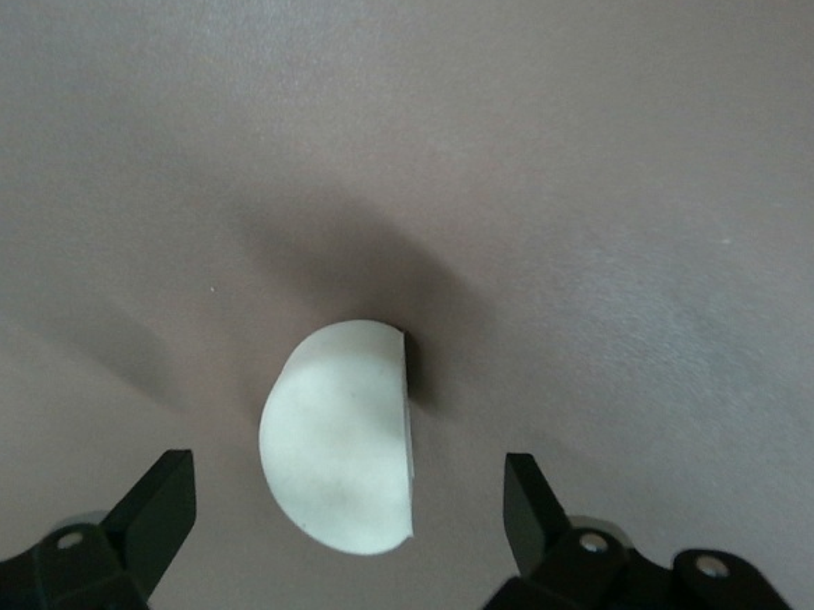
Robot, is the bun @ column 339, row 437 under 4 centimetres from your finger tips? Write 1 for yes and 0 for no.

1

